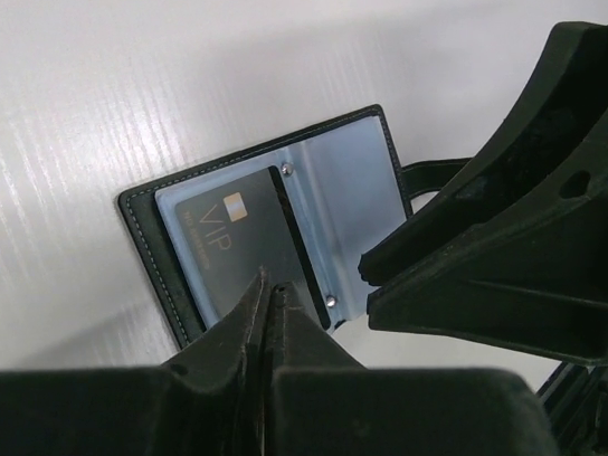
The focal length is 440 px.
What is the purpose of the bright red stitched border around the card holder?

The border is black, not red.

How far from the camera would you say the spot at pixel (207, 281) is?

18.0 cm or so.

how about the dark credit card marked VIP @ (229, 236), is it farther than 9.9 cm from the camera
True or false?

true

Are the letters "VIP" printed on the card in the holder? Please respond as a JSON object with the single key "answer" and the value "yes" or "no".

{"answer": "yes"}

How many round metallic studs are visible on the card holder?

Two studs.

